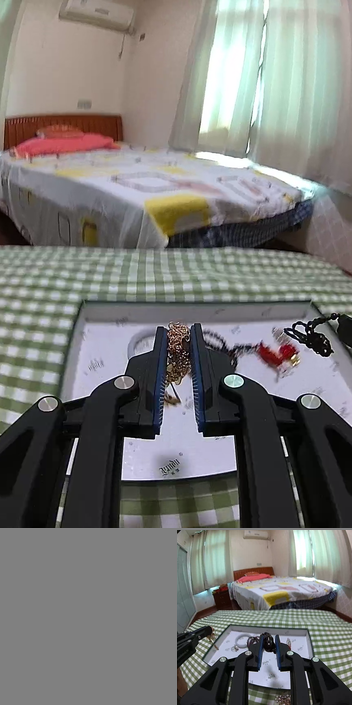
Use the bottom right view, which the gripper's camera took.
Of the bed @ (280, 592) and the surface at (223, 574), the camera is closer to the bed @ (280, 592).
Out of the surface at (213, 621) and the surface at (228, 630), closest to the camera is the surface at (228, 630).
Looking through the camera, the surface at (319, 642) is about 24.3 cm away.
